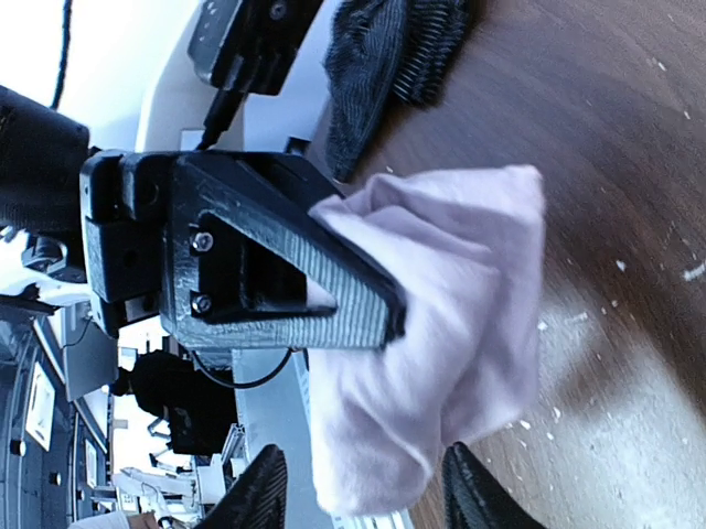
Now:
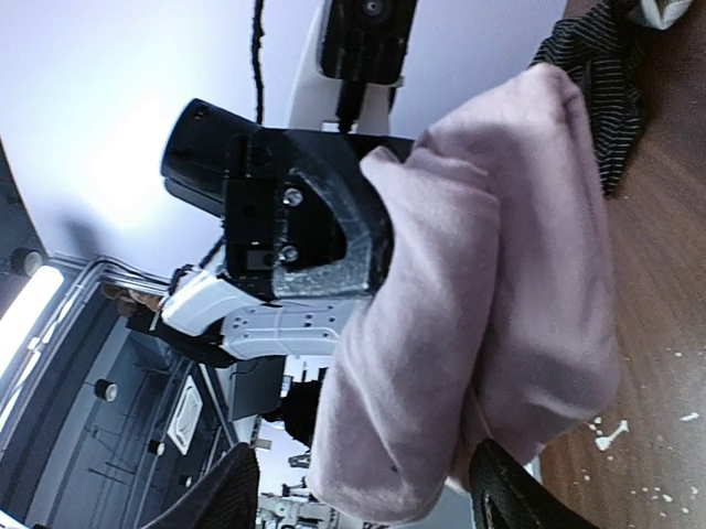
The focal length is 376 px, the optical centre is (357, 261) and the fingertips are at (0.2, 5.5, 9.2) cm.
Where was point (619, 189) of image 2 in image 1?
[438, 96]
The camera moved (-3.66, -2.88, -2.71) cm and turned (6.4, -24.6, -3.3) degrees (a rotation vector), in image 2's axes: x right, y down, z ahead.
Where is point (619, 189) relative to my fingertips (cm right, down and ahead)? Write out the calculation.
Same point in image 1: (438, 96)
Lens distortion: large, but it has little effect on this depth
Without the rotation = (438, 96) rotated by (-6.4, 24.6, 3.3) degrees = (639, 125)
Shift in y = 125 - 189 = -64 px
Pixels from centre = 125 - 261 = -136 px
Depth = (focal length * move down - pixels from centre * move ahead) / shift = (376 * (-2.88) - (-136) * (-2.71)) / (-64) = (-1082.88 - 368.56) / (-64) = -1451.44 / (-64) = 22.7 cm
Right of the camera: about 19.3 cm
Down from the camera: about -5.4 cm
Offset = (right, down, depth) - fingertips = (19.3, -5.4, 22.7) - (0.2, 5.5, 9.2) = (19.1, -10.9, 13.5) cm
Between the fingers? no
